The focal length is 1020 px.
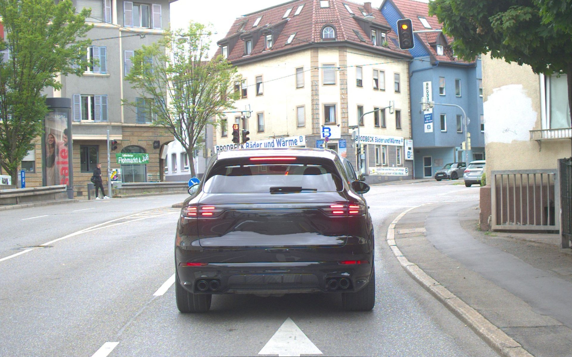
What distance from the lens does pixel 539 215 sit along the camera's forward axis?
18.7 metres

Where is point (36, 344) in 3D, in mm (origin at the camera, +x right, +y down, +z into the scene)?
(-2136, 1454, 8799)

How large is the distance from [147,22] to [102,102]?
7.50 meters

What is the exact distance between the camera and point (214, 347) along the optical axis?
8549 mm

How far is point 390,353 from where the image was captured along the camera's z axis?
8.29 meters

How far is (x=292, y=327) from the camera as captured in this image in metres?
9.46

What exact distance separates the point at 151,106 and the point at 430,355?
59762 mm

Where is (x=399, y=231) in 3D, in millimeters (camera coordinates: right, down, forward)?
(2334, 1141, 20571)

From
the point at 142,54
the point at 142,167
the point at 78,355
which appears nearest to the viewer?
the point at 78,355

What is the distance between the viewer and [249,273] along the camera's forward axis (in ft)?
30.1

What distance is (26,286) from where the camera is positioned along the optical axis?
1305 cm

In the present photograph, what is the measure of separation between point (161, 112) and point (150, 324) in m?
62.4

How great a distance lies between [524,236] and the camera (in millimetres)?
18489

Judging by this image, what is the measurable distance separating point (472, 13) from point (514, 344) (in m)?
6.48

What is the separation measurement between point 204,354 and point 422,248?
31.9ft

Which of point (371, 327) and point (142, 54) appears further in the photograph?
point (142, 54)

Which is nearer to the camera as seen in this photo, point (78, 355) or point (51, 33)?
point (78, 355)

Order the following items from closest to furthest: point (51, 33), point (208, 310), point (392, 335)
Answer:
1. point (392, 335)
2. point (208, 310)
3. point (51, 33)

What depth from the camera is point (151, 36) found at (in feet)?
233

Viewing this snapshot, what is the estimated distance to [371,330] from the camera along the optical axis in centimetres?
918

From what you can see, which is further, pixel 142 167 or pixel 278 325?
pixel 142 167

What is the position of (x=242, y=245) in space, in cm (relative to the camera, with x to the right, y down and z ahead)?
(-38, 63, 925)

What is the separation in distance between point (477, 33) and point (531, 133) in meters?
5.01
